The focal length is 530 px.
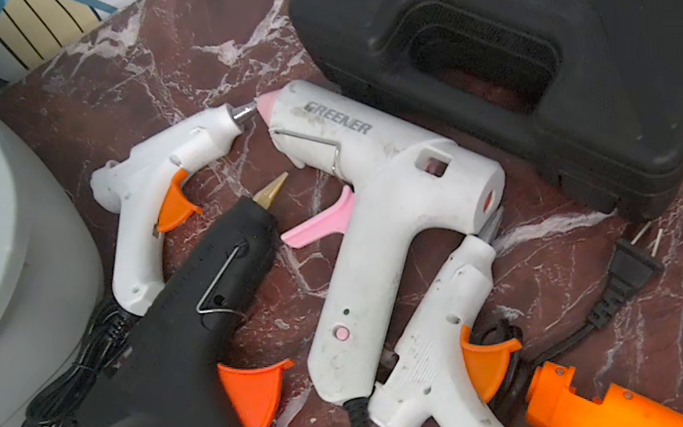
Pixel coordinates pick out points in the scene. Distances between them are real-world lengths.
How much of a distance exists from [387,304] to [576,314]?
3.97 inches

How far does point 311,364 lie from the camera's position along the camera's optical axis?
0.270 m

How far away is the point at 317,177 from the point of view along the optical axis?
35.5cm

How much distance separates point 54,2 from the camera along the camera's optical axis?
505 millimetres

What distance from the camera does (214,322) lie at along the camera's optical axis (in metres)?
0.309

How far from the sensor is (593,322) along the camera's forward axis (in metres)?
0.246

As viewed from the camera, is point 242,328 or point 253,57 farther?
point 253,57

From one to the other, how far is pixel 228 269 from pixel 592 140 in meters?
0.205

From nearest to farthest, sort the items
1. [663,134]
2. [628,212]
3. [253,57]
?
1. [663,134]
2. [628,212]
3. [253,57]

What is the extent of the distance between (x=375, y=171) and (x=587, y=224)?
0.392ft

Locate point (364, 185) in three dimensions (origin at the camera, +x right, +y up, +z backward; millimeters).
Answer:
(15, 13, -296)

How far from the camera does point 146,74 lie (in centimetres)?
44.8

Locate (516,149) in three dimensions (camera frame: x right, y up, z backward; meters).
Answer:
(0.091, 0.031, -0.268)

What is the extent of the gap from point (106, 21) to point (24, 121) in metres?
0.096

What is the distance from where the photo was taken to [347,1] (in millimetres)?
310

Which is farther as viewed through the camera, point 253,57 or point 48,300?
point 253,57

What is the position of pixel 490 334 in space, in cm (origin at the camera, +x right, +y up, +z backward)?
(8.0, -6.0, -26.9)

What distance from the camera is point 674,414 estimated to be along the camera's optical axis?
20.7cm

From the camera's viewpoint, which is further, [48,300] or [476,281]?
[48,300]

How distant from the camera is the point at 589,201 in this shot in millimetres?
263

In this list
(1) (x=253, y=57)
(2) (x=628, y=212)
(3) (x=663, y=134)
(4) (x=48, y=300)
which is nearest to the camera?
(3) (x=663, y=134)

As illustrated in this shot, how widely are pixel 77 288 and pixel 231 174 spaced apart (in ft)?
0.364

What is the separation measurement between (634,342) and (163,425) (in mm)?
249
